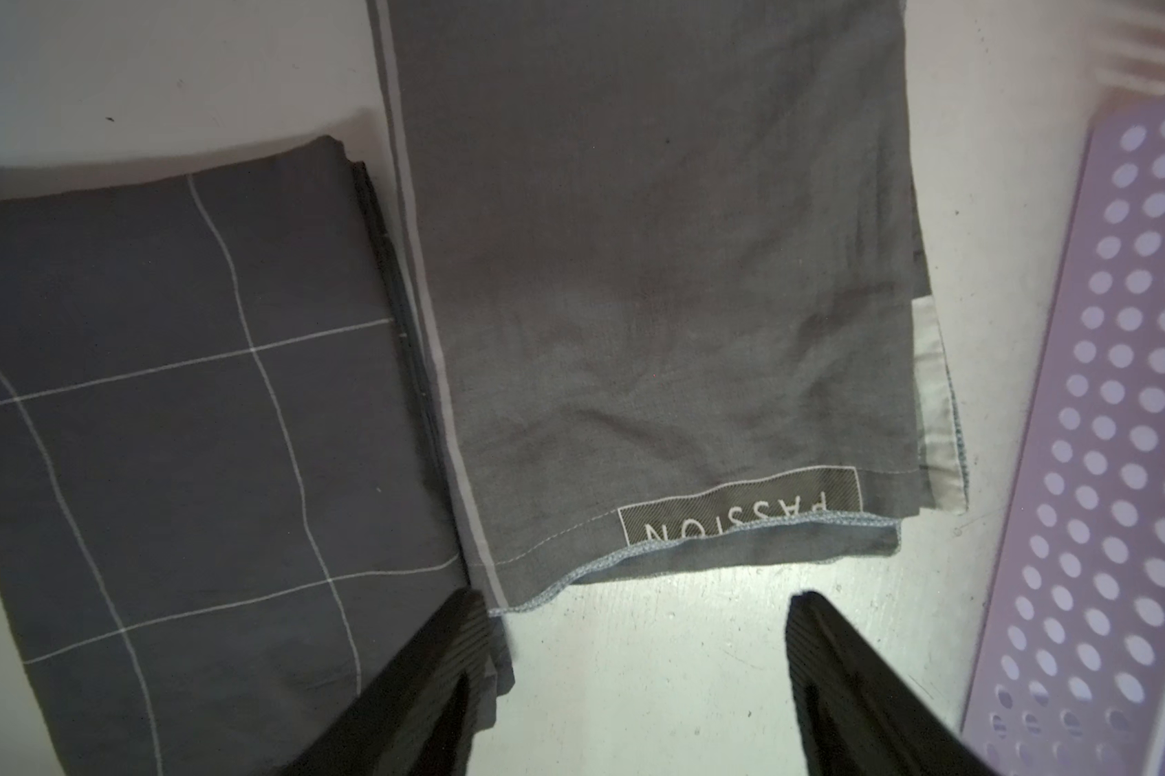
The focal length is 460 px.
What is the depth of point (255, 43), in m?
0.187
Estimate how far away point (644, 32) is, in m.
0.177
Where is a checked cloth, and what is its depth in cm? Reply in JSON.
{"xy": [188, 416], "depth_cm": 18.6}
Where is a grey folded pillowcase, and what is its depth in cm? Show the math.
Position in the image: (652, 238)
Endpoints: (418, 284), (919, 226)
Size in the image = √((919 - 418)² + (284 - 226)²) = 504 px
True size ≈ 19.9 cm
Depth = focal length × true size / size in the image = 460 × 19.9 / 504 = 18.2 cm
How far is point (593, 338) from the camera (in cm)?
19.4
